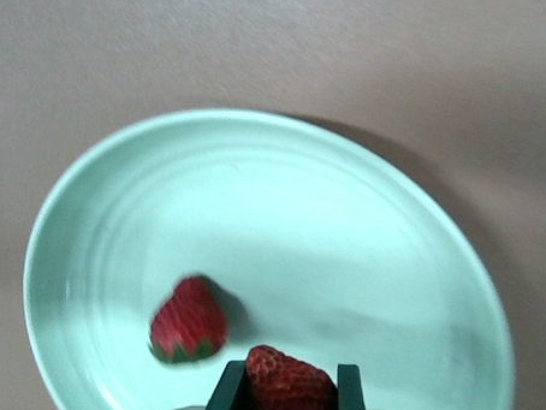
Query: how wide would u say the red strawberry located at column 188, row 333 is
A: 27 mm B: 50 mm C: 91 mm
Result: A
